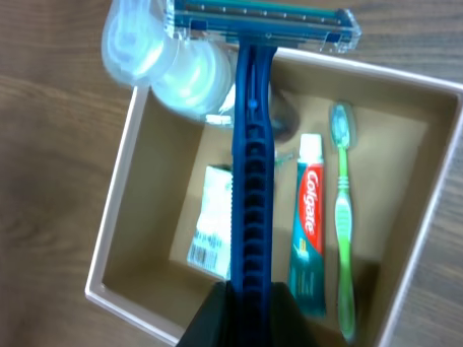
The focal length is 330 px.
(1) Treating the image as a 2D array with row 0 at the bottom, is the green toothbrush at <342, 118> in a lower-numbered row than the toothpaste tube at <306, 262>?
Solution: no
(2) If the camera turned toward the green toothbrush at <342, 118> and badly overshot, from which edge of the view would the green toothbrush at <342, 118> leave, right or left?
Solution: left
